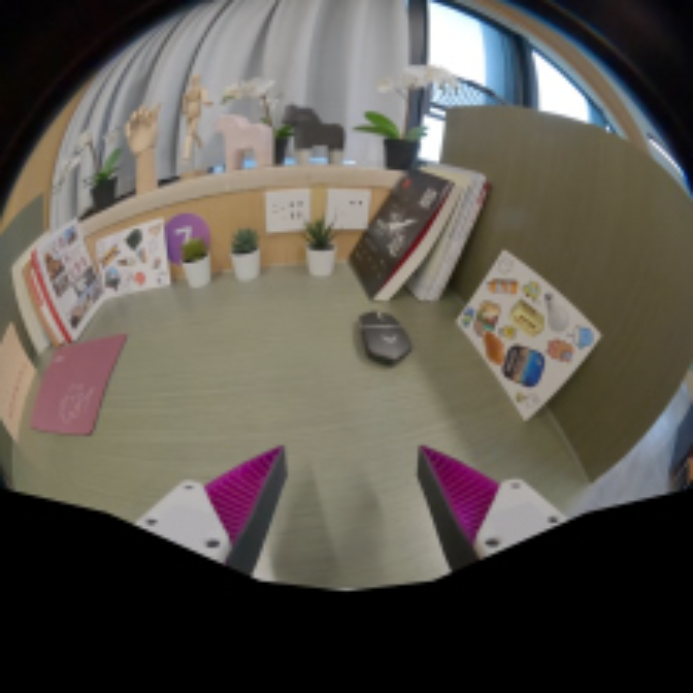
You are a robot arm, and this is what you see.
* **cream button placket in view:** No.
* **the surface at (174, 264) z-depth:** 48.0 cm.
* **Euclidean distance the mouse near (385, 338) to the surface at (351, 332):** 6.6 cm.
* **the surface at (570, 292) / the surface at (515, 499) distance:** 30.1 cm.
